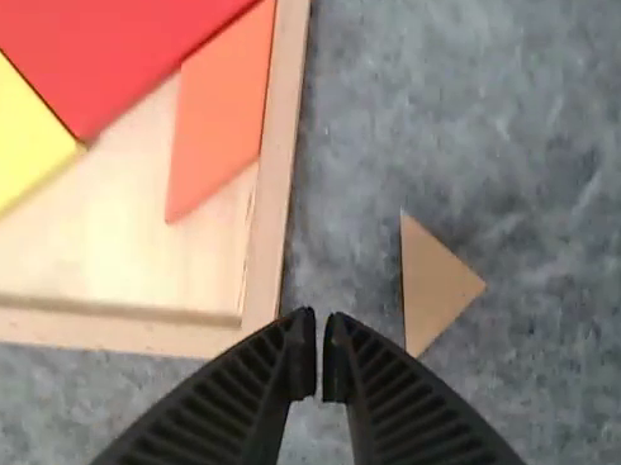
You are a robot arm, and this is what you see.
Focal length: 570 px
Prompt: Please verify whether the lens is less than 40 cm from the wooden tray at x=284, y=123. (Y/N)
Response: Y.

Prompt: I need the actual distance from the wooden tray at x=284, y=123 to the tan triangle at x=434, y=286, not the on-screen one. (in centimetres)
Response: Approximately 6.7 cm.

Prompt: What's the depth of the tan triangle at x=434, y=286 in this frame, in centimetres?
Response: Approximately 17.0 cm.

Prompt: Checking: how far is pixel x=308, y=365 from my camera right now, in centimetres?
Response: Depth: 12.1 cm.

Prompt: What's the depth of pixel x=265, y=248 in this frame, in centimetres?
Response: 17.2 cm.

